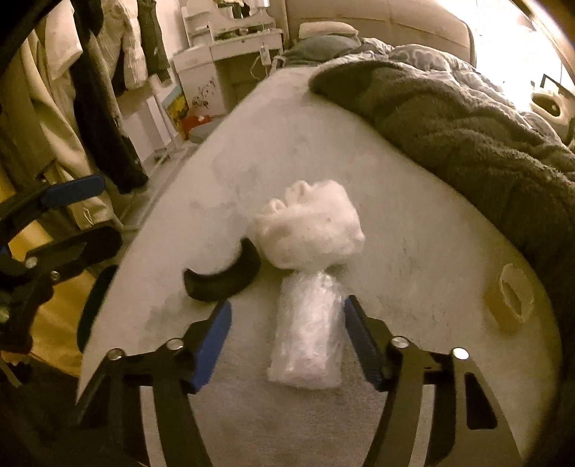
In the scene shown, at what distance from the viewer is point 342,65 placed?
293 mm

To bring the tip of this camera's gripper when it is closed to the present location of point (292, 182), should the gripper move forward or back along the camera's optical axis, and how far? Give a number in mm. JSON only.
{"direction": "forward", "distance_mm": 76}

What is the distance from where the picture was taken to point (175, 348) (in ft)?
0.224

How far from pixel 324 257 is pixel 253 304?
5.4cm

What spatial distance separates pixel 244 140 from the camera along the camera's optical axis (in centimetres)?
28.5

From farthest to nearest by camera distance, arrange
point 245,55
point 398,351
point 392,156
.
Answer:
point 245,55 > point 392,156 > point 398,351

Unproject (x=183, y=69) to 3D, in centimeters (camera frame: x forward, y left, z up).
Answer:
(106.2, 72.8, 121.2)

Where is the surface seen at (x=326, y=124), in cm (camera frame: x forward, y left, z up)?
(28.8, -5.7, 17.2)

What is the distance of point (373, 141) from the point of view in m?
0.246

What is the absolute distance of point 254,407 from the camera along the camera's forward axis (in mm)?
93

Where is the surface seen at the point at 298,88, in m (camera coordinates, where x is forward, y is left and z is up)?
(0.451, -0.025, 0.379)

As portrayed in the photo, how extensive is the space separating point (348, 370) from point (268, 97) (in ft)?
1.713

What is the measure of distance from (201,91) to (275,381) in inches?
68.37

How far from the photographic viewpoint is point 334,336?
97 millimetres

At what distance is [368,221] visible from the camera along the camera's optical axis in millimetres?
164

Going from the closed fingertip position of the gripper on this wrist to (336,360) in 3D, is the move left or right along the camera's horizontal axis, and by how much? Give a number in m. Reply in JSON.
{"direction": "right", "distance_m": 0.022}

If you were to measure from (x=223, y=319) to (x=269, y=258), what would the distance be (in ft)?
0.147

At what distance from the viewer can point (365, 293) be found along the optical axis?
5.07 inches

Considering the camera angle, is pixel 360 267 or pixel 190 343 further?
pixel 360 267

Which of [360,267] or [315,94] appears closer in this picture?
[360,267]

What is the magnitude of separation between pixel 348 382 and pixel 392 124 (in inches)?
10.82

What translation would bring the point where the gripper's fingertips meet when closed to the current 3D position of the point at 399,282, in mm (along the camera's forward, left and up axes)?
(0, -71, 10)

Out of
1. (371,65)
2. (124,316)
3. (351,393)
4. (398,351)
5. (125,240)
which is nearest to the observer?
(398,351)

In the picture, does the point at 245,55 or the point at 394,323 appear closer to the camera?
the point at 394,323

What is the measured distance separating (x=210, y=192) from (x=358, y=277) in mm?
166

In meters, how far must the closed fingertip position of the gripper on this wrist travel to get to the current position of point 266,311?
0.015

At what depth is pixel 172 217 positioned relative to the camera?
202mm
